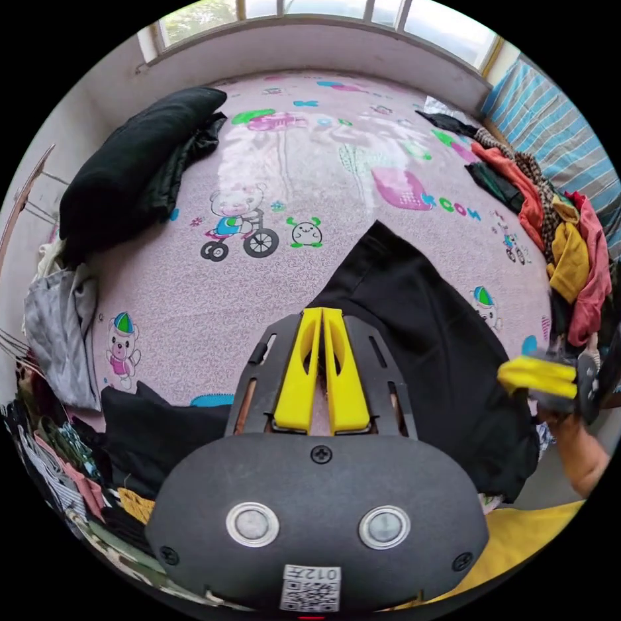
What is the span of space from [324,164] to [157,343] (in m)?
0.50

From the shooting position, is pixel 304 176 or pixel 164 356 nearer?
pixel 164 356

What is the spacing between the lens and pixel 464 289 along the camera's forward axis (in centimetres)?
30.1

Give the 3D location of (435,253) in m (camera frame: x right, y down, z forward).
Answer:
(0.249, -0.115, 0.313)

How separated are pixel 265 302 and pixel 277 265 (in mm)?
65

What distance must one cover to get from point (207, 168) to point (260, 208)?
0.23 metres

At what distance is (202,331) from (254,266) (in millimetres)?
137

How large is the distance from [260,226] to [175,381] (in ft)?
1.02

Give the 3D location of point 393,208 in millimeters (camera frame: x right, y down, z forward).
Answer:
(170, -211, 329)

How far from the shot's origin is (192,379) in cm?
25.8

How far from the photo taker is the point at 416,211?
0.33 m

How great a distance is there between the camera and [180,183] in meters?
0.32

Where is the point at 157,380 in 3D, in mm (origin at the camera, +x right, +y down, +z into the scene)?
(-274, 123, 254)

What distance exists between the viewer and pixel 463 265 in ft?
1.02

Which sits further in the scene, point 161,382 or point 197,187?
point 197,187

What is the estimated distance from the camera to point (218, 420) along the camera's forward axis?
0.656 ft

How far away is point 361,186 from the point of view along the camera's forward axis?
13.25 inches

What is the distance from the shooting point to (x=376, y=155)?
364mm

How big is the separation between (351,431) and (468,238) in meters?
0.50

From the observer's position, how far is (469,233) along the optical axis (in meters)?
0.33
